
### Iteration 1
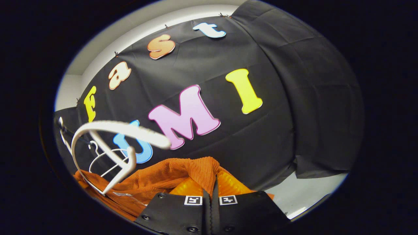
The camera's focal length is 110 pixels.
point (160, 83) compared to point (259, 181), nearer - Point (160, 83).
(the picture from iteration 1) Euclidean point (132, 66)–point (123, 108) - 36.2cm.

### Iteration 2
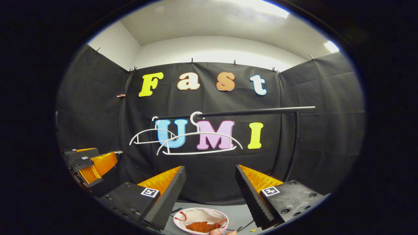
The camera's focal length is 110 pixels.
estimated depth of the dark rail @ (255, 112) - 29.2cm.
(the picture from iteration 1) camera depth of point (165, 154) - 58.4cm.
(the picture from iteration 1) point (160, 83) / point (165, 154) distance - 50.1cm.
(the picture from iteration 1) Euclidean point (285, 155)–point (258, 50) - 101.4cm.
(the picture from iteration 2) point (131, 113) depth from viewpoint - 89.9cm.
